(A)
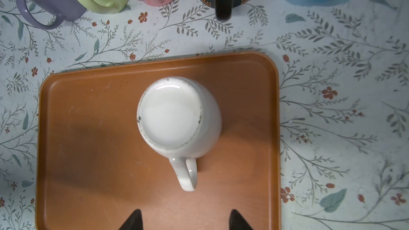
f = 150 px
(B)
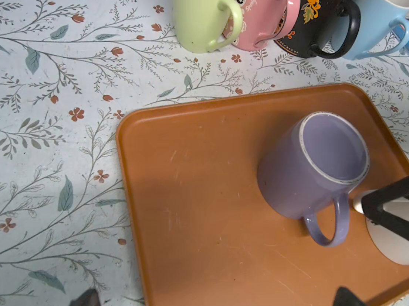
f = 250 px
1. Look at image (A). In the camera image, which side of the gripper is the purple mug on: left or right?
Left
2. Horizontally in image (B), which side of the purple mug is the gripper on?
Left
